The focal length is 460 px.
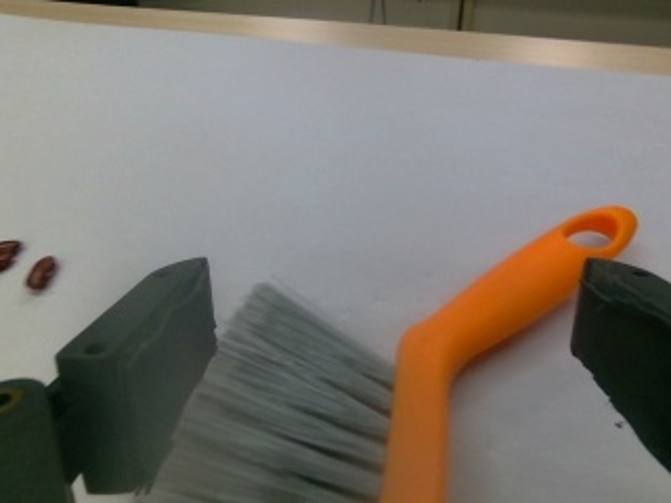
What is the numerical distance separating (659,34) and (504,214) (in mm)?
1314

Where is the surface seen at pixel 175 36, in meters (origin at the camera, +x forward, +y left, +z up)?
(0.375, 0.130, 0.175)

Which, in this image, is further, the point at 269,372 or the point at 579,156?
the point at 579,156

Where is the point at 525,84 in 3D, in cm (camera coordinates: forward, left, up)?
(28.3, -12.0, 10.6)

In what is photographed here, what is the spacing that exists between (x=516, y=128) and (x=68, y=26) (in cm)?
39.5

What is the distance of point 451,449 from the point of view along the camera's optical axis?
133 millimetres

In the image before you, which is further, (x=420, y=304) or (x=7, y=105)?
(x=7, y=105)

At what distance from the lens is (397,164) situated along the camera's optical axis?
0.765 feet

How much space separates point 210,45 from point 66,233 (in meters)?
0.211

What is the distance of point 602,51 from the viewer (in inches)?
13.74

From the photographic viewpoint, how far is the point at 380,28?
40.9cm

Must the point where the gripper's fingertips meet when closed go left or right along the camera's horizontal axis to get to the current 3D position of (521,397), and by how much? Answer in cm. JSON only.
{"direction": "right", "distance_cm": 4.6}

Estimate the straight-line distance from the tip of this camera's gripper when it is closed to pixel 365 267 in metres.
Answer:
0.074

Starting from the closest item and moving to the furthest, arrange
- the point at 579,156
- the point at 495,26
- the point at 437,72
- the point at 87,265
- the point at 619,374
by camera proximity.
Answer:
the point at 619,374 → the point at 87,265 → the point at 579,156 → the point at 437,72 → the point at 495,26

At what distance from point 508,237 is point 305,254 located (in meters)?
0.087

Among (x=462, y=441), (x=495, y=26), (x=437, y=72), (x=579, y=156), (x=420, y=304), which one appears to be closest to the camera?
(x=462, y=441)

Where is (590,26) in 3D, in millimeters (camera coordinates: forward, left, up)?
(1179, -680, 602)

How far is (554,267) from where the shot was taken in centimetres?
16.0

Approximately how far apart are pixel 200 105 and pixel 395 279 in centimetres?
18.7

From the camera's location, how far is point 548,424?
0.136 m

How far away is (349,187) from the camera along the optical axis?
22.3 cm

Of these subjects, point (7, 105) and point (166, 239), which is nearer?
point (166, 239)

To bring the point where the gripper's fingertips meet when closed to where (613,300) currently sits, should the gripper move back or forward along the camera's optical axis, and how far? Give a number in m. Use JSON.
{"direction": "back", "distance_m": 0.037}

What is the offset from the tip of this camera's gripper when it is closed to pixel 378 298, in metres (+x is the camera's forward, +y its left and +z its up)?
(0.062, -0.003, -0.012)

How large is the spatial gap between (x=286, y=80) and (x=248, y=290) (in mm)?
180

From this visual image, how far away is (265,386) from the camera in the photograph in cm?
15.1

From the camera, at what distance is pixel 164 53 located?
0.352 m
